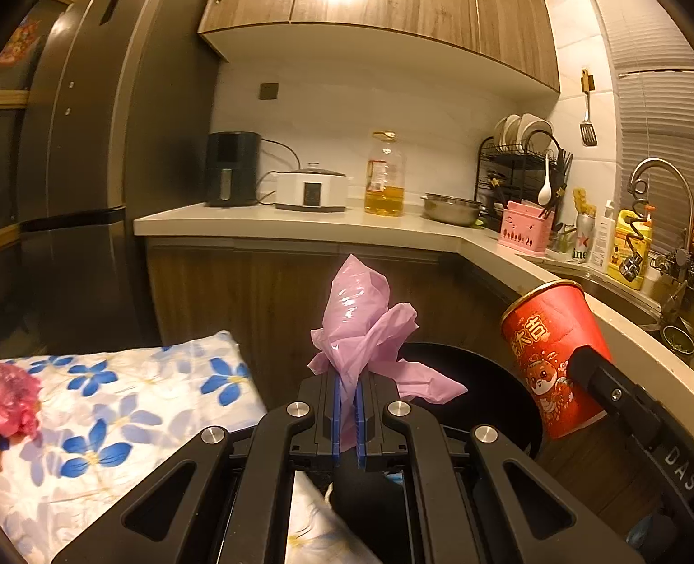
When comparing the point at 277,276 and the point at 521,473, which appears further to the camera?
the point at 277,276

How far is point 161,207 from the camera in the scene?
803mm

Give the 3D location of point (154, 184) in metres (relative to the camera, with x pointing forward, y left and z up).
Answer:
(0.731, 0.646, 0.332)

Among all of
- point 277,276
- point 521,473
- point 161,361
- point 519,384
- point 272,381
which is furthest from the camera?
point 272,381

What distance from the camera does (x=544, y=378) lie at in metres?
0.117

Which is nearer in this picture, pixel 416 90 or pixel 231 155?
pixel 231 155

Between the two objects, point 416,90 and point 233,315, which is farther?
point 416,90

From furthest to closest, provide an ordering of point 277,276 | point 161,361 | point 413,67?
1. point 413,67
2. point 277,276
3. point 161,361

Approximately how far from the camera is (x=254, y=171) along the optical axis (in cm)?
100.5

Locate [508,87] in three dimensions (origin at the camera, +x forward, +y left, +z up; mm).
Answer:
(929, -771, 938)

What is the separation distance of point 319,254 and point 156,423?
0.582 m

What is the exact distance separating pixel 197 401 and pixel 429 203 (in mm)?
1071

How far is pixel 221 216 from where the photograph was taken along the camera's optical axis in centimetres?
72.3

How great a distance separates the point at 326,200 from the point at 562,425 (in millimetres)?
926

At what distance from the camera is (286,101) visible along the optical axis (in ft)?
3.479

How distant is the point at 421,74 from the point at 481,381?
53.15 inches

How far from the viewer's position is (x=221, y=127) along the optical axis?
106.7 cm

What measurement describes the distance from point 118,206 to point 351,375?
0.837 m

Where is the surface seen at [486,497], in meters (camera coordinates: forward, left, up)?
(0.045, -0.033, -0.051)

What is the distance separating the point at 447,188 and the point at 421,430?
135.3cm

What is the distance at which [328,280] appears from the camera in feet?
2.557

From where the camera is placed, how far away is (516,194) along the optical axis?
38.99 inches

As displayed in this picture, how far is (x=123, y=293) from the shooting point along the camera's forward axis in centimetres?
63.2
